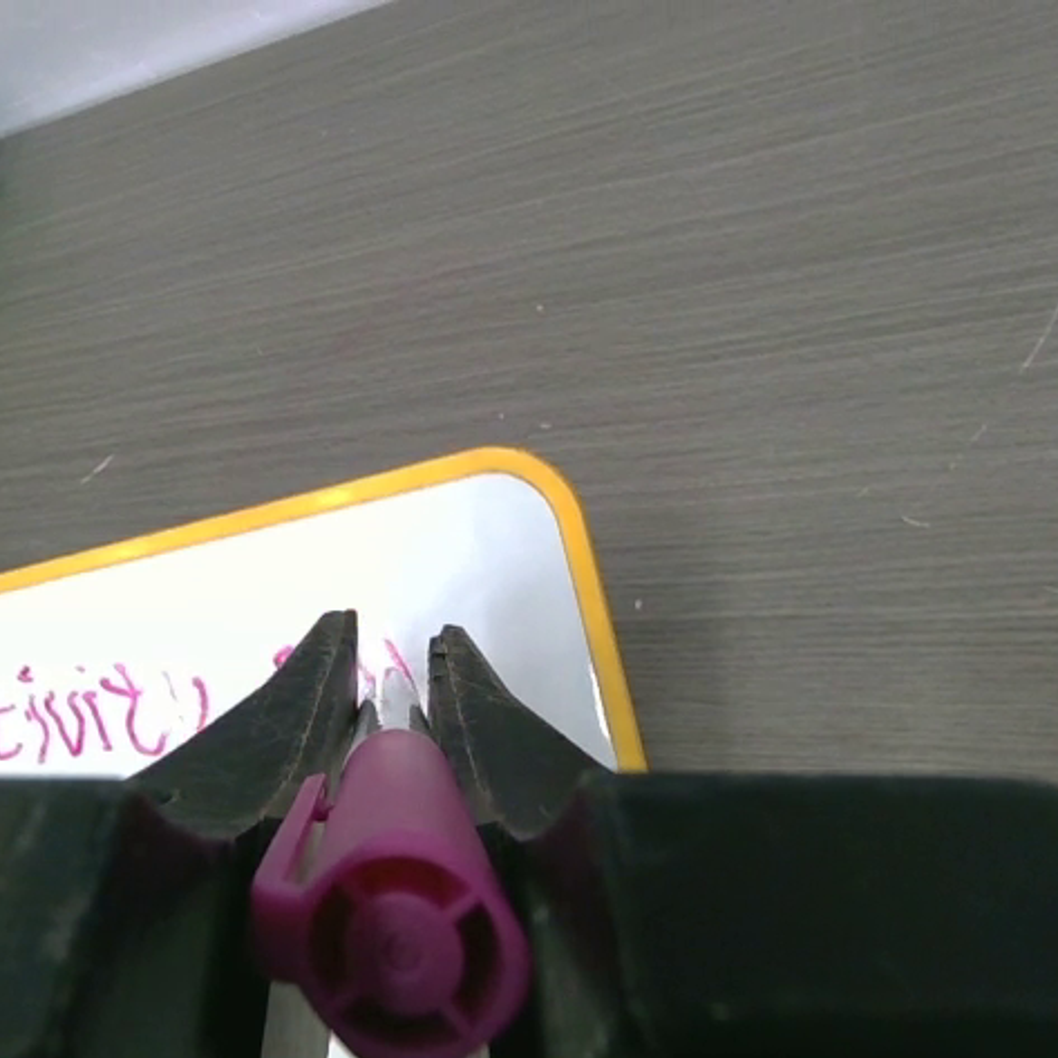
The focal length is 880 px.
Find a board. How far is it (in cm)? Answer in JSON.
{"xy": [81, 665], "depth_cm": 25.2}
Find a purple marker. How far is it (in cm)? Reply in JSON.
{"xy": [394, 929], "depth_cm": 5.7}
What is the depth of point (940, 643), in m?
0.27
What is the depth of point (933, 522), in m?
0.29
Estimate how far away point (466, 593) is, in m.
0.21
